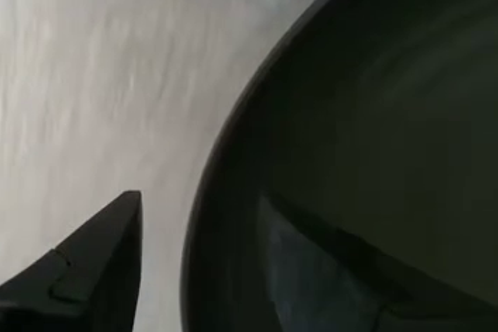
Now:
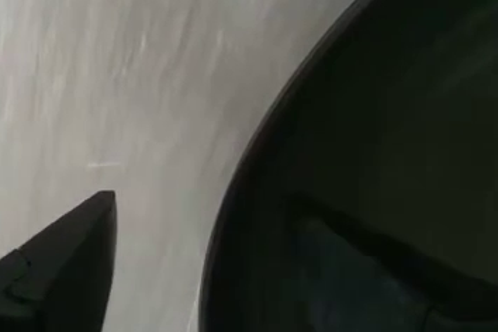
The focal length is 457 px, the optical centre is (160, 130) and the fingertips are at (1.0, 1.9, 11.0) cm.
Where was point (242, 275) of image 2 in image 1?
[223, 279]
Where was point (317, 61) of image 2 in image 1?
[267, 72]
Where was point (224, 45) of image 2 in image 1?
[197, 80]
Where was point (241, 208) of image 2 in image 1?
[210, 209]
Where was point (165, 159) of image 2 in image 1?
[155, 177]
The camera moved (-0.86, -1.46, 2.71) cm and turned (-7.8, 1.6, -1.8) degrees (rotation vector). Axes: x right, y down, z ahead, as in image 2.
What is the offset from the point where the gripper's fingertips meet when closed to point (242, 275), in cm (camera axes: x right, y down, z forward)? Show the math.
Match in image 1: (223, 279)
Lens distortion: small
Without the rotation = (223, 279) rotated by (7.8, -1.6, 1.8) degrees = (205, 214)
Disparity in y = 214 - 275 = -61 px
Pixels from centre = 214 - 130 = 84 px
Depth = (focal length · move down - pixels from centre · move ahead) / disparity = (457 · (-1.46) - 84 · 2.71) / (-61) = (-667.22 - 227.64) / (-61) = -894.86 / (-61) = 14.7 cm
Right of the camera = (x - centre x) · depth / focal length = (242 - 160) · 14.7 / 457 = 2.6 cm
Down from the camera = (y - centre y) · depth / focal length = (275 - 130) · 14.7 / 457 = 4.7 cm
From the fingertips = (right, down, depth) - fingertips = (2.6, 4.7, 14.7) - (1.0, 1.9, 11.0) = (1.6, 2.8, 3.7) cm
Between the fingers? no
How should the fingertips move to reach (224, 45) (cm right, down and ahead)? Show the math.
Match in image 1: (197, 80)
Lens distortion: small
Without the rotation = (197, 80) rotated by (7.8, -1.6, 1.8) degrees = (187, 17)
Disparity in x = 187 - 224 = -37 px
Pixels from centre = 187 - 160 = 27 px
Depth = (focal length · move right - pixels from centre · move ahead) / disparity = (457 · (-0.86) - 27 · 2.71) / (-37) = (-393.02 - 73.17) / (-37) = -466.19 / (-37) = 12.6 cm
Right of the camera = (x - centre x) · depth / focal length = (224 - 160) · 12.6 / 457 = 1.8 cm
Down from the camera = (y - centre y) · depth / focal length = (45 - 130) · 12.6 / 457 = -2.3 cm
From the fingertips = (right, down, depth) - fingertips = (1.8, -2.3, 12.6) - (1.0, 1.9, 11.0) = (0.8, -4.2, 1.6) cm
Between the fingers? no
